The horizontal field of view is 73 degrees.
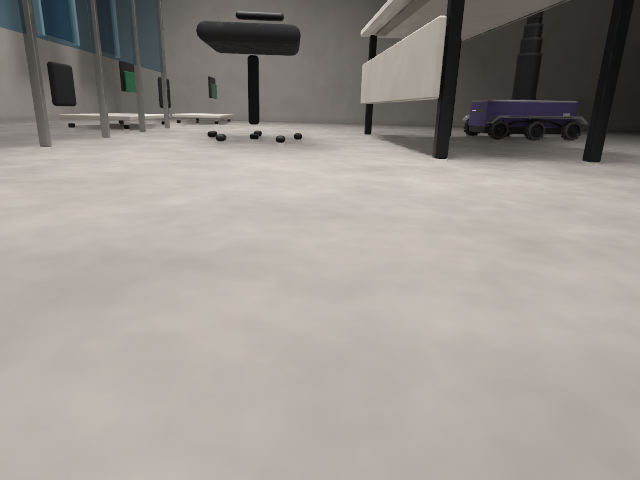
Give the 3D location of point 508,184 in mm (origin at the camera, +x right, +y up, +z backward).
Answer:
(481, 142, -1112)

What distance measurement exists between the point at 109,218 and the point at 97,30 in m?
1.902

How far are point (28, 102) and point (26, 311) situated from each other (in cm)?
466.3

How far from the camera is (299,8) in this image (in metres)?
5.889

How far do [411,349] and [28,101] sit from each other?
4.877 meters

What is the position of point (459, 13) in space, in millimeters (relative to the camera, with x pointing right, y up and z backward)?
(492, 800, -1538)

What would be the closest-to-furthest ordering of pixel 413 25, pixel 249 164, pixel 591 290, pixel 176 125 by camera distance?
pixel 591 290
pixel 249 164
pixel 413 25
pixel 176 125

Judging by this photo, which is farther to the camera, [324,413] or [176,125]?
[176,125]

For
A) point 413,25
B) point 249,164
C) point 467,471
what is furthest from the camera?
point 413,25

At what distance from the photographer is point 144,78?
19.752 feet

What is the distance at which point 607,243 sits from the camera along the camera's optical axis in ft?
2.009

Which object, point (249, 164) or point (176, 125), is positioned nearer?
point (249, 164)

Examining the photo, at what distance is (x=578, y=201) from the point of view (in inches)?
35.97

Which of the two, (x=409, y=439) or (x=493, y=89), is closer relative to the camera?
(x=409, y=439)

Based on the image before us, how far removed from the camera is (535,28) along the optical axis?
10.114ft

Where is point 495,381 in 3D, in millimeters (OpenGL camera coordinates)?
(116, -93, -287)

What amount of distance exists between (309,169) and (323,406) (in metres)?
1.069

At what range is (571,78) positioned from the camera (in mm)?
6372

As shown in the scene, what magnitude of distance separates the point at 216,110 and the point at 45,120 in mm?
4751

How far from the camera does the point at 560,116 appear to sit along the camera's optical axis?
120.20 inches

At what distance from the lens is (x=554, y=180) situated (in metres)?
1.206

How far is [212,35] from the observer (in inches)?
81.02

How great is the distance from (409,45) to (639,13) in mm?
6379
